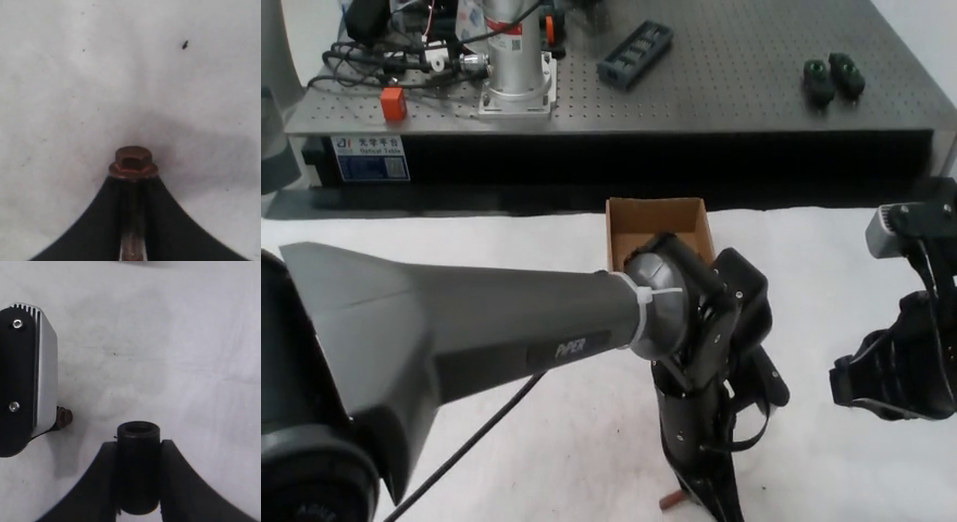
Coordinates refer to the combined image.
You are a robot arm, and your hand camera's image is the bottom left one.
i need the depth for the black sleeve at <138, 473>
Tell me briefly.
4.1 inches.
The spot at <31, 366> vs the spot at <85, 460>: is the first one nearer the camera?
yep
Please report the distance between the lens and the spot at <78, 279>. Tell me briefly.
Approximately 11.6 inches.
